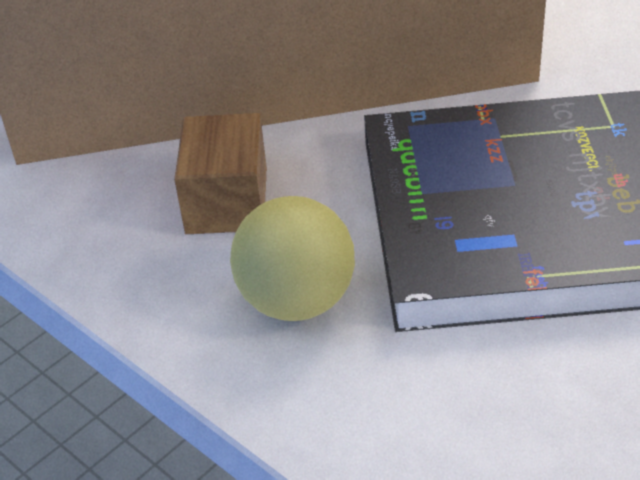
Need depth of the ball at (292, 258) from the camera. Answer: 48.1cm
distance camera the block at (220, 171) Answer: 54.2cm
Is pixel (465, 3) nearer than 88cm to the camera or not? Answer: yep
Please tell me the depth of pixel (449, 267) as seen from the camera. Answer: 51.1cm
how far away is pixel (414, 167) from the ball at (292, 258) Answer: 11.2cm
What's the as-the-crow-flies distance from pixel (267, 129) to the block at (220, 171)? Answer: 9.3cm
